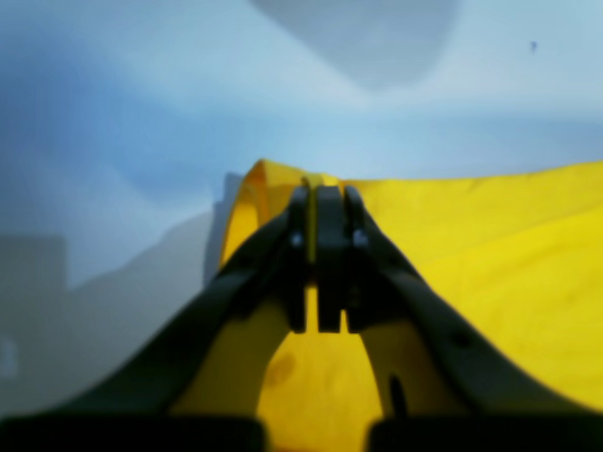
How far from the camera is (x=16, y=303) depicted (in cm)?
15.2

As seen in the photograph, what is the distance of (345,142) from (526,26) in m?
0.14

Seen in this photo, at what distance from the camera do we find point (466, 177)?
7.61 inches

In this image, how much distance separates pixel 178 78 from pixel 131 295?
0.10 m

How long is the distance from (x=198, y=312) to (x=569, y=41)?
0.905 ft

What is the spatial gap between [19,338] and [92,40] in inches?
5.27

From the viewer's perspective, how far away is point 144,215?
159 millimetres

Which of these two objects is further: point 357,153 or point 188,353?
point 357,153

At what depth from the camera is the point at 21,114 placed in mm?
151

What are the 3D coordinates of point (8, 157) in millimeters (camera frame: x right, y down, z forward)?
(-123, -29, 150)

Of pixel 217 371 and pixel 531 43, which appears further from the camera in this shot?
pixel 531 43

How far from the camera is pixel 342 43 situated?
0.588 ft

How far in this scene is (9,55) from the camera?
0.15 meters

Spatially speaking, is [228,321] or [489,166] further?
[489,166]

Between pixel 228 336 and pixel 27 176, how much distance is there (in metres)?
0.14

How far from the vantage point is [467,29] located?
0.637 ft

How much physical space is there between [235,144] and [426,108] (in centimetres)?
10.7

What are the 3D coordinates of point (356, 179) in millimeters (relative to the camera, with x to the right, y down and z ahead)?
(29, -24, 180)

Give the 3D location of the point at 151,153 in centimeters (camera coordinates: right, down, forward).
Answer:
(-6.8, -3.3, 16.0)

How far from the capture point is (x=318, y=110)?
0.575 feet

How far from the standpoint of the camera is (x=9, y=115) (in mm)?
151
